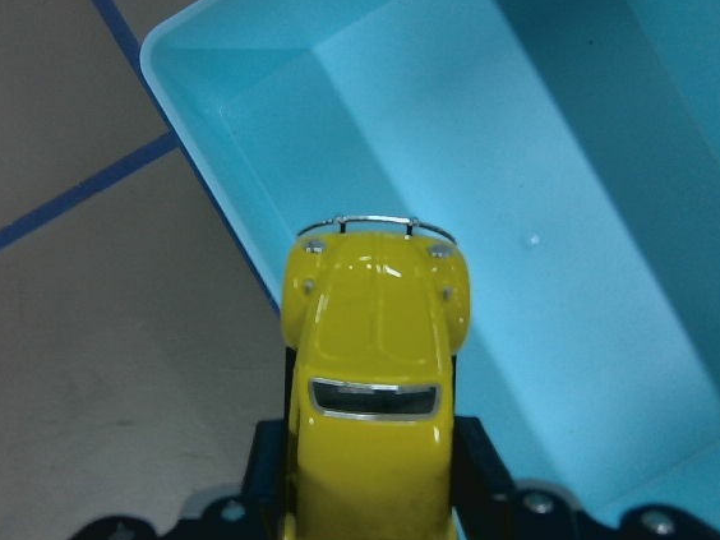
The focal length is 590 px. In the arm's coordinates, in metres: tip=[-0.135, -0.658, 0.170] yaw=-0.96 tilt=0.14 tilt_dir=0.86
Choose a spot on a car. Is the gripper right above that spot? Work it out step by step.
Car: at (372, 379)
Going straight down, the gripper lands at: (368, 456)
Offset right in the image ≈ 0.000 m
Offset up in the image ≈ 0.026 m
Image right, in the arm's axes = (cos(yaw), sin(yaw)) = (cos(-0.96), sin(-0.96)) = (0.574, -0.819)
Image up, in the arm's axes = (-sin(yaw), cos(yaw)) = (0.819, 0.574)
Move = offset right × image right + offset up × image up = 0.000 × (0.574, -0.819) + 0.026 × (0.819, 0.574) = (0.021, 0.015) m
Target = tip + move = (-0.135, -0.658) + (0.021, 0.015) = (-0.114, -0.643) m
Length of the move = √(0.021² + 0.015²) = 0.026 m
Lined up (within 0.02 m)? 0.026 ≥ 0.02, so no
